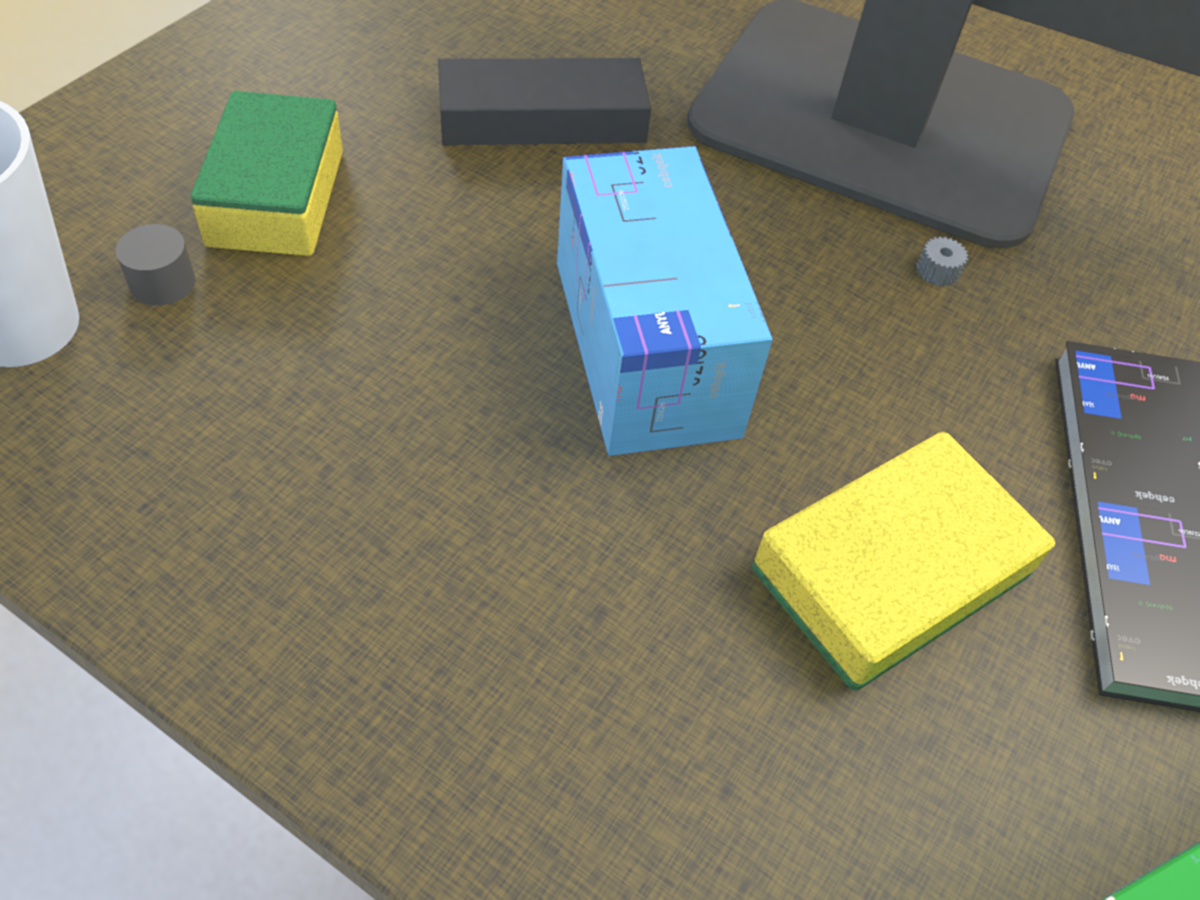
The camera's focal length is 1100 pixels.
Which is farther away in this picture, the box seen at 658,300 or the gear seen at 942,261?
the gear
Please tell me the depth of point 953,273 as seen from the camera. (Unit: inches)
24.2 inches
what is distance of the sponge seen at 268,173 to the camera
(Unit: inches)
23.0 inches
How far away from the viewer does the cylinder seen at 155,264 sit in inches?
21.8 inches
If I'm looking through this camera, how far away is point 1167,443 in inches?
21.5 inches
